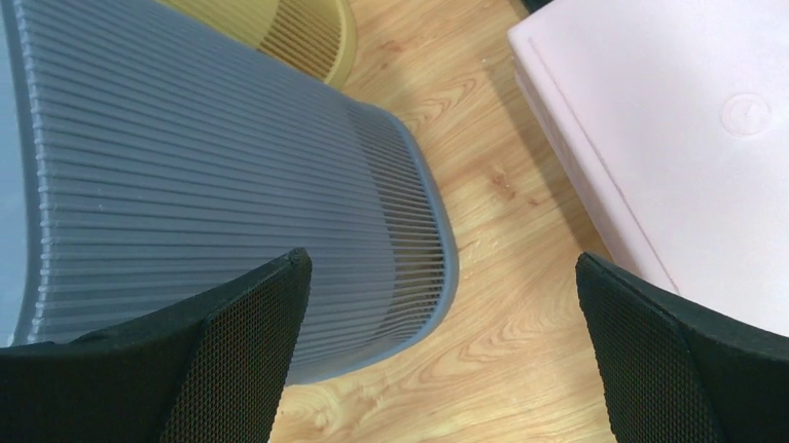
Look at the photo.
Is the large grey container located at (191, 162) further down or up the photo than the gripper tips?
The large grey container located at (191, 162) is further up in the photo.
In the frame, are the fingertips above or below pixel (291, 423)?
In the frame, the fingertips are above pixel (291, 423).
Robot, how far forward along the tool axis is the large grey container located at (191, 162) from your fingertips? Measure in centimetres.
4.3 centimetres along the approach axis.
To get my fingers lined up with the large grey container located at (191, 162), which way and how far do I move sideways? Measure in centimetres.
About 10.2 centimetres to the left.
